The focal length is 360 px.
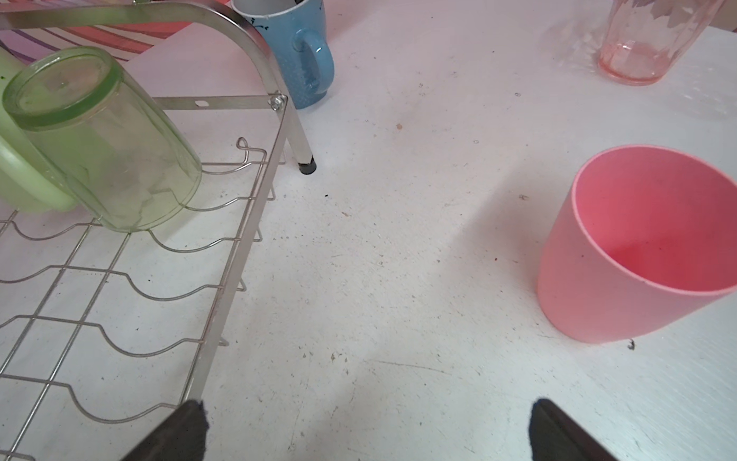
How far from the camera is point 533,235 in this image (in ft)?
0.922

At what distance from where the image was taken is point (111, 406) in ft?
0.816

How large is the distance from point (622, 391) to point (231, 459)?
0.806ft

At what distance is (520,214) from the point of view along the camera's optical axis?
0.291 meters

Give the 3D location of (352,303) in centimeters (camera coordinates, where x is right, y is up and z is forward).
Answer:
(-1.2, -5.1, 26.9)

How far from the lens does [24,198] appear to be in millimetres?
244

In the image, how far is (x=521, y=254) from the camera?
0.896ft

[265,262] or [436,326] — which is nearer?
[436,326]

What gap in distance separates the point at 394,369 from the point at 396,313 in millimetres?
37

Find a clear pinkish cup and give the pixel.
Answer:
(664,13)

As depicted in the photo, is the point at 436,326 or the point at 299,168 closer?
the point at 436,326

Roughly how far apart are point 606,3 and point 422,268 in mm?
405

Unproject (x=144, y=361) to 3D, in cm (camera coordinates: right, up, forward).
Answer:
(-16.5, -9.0, 26.2)

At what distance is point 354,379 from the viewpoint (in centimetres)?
24.2

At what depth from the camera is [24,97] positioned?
0.198 metres

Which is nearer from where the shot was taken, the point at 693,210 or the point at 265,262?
the point at 693,210

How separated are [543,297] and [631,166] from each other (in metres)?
0.092

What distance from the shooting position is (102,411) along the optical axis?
24.8 cm
